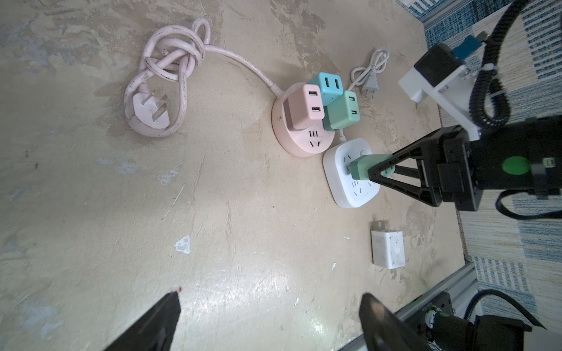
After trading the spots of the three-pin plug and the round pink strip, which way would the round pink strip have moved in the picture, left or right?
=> left
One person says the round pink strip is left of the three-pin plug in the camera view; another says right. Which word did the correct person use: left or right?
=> right
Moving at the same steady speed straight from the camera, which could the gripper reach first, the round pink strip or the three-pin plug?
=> the three-pin plug
